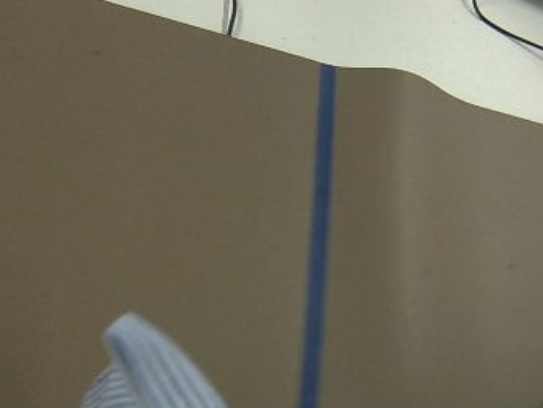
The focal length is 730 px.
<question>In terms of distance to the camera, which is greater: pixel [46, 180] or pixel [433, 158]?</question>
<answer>pixel [433, 158]</answer>
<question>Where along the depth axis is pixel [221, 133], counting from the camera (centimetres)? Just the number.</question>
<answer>40.8</answer>
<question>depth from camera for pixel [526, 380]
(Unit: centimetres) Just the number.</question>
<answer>38.4</answer>
